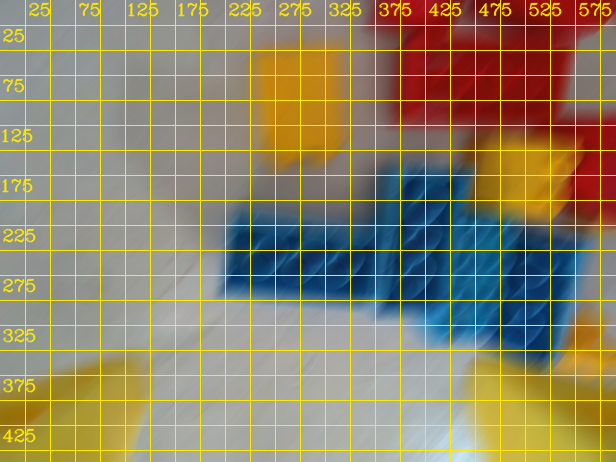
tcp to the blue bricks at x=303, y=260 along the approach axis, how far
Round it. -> Something like 7 cm.
